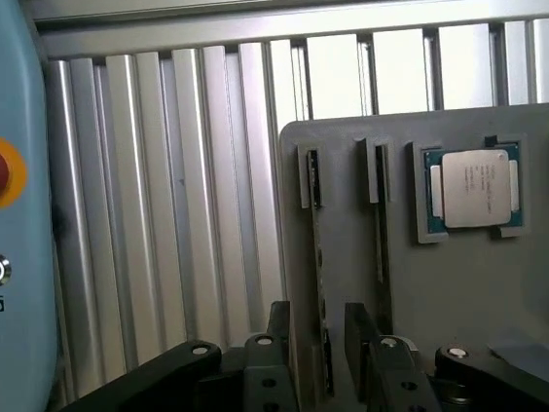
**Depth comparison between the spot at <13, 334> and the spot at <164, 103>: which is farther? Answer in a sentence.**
In terms of distance to the camera, between the spot at <13, 334> and the spot at <164, 103> the larger belongs to the spot at <164, 103>.

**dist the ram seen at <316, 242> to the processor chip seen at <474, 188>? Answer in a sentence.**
The direct distance between the ram seen at <316, 242> and the processor chip seen at <474, 188> works out to 9.2 centimeters.

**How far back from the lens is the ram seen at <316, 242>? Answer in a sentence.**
The scene depth at the ram seen at <316, 242> is 21.0 centimeters.

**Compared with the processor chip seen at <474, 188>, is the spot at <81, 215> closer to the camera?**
no

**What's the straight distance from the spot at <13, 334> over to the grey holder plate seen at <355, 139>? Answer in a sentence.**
Between the spot at <13, 334> and the grey holder plate seen at <355, 139>, the distance is 21.4 centimeters.

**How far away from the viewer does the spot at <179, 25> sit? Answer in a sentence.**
The spot at <179, 25> is at a depth of 23.5 centimeters.

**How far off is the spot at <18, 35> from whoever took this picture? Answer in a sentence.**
The depth of the spot at <18, 35> is 19.9 centimeters.

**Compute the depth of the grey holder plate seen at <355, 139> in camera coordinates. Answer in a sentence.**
From the viewpoint of this photo, the grey holder plate seen at <355, 139> is 22.5 centimeters away.

